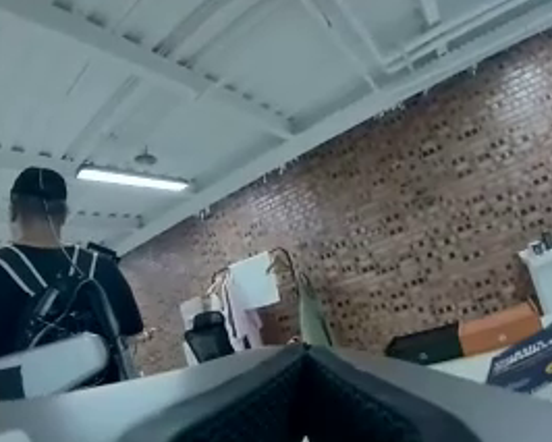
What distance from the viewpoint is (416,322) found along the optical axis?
252.7 cm

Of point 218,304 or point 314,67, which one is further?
point 218,304

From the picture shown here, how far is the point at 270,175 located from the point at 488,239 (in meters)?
2.300

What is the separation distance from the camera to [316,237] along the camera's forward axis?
313.3cm

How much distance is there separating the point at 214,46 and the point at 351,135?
1532mm

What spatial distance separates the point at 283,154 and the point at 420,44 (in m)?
1.794

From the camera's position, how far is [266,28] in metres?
2.037

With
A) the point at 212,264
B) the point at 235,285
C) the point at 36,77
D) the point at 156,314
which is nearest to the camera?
the point at 36,77

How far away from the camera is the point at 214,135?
3.322 m

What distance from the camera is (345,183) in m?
2.958

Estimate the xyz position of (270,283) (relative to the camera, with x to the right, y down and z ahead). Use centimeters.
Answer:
(-5.2, 58.2, 291.8)

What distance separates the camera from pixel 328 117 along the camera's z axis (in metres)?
3.055

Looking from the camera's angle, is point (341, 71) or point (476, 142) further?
point (341, 71)

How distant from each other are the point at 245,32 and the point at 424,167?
5.993 ft

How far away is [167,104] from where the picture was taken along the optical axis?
2606mm

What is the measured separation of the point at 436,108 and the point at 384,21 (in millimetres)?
884

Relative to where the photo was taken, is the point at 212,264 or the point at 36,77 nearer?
the point at 36,77

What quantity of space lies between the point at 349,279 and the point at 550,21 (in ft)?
9.811

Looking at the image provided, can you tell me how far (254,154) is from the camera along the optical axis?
11.916 ft

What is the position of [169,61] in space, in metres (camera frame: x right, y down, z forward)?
(-0.800, -1.149, 2.086)

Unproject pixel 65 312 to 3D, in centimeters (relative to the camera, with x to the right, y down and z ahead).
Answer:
(-56.0, 24.7, 75.7)

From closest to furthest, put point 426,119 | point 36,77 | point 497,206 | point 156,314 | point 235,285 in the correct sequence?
point 36,77, point 497,206, point 426,119, point 235,285, point 156,314

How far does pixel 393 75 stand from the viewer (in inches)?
104.68
